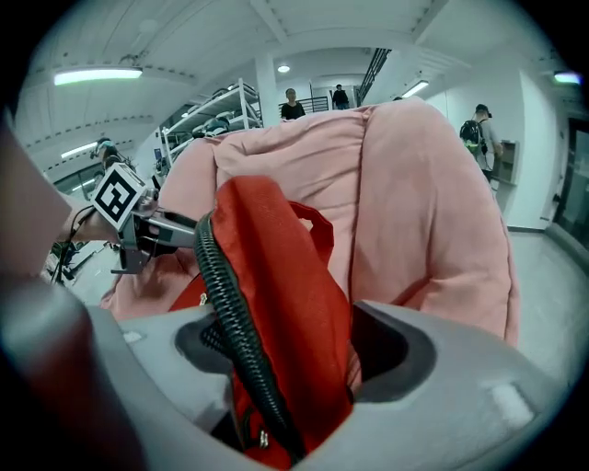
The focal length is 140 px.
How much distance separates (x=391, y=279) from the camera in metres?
0.141

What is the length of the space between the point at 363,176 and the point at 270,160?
17.5 cm

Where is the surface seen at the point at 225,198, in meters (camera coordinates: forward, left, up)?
(0.086, 0.048, 0.024)

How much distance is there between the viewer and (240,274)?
0.074 m

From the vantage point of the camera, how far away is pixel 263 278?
7.7cm

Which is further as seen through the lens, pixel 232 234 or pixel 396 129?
pixel 396 129

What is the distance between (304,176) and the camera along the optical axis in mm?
240

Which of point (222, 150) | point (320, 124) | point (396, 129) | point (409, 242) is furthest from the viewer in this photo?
point (222, 150)

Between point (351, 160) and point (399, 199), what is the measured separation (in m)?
0.125

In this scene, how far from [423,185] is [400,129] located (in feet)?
0.369

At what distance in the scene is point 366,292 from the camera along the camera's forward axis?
0.564ft

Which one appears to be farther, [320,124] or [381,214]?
[320,124]

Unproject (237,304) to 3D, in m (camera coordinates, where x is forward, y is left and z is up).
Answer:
(0.067, 0.032, -0.037)

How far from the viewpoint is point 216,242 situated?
77mm

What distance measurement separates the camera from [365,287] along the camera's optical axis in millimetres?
175

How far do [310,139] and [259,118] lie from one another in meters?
2.508

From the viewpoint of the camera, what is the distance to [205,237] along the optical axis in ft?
0.254
